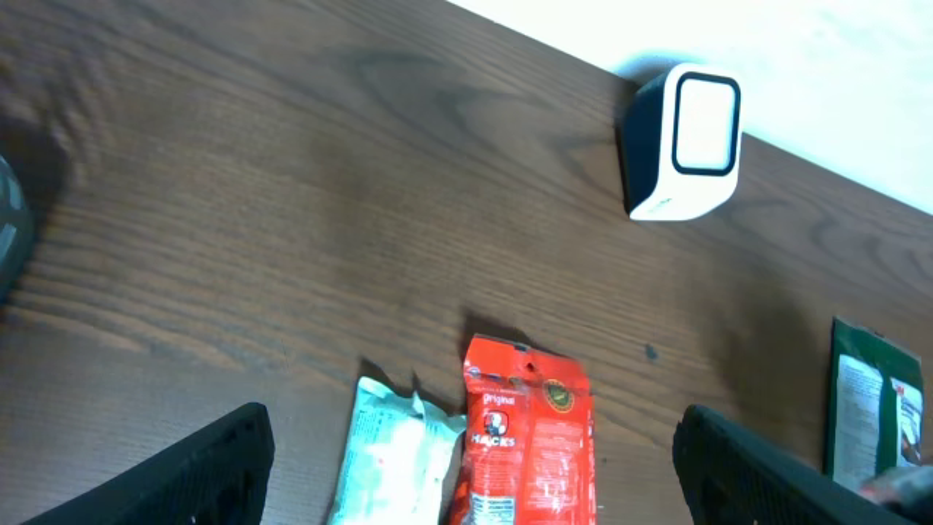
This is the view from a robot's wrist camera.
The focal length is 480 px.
the larger red snack packet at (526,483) left-right relation to gripper ... right
forward fingertip travel left to the larger red snack packet ... 0.160 metres
Vertical TCP aim correction toward the larger red snack packet (wrist cam) ... down
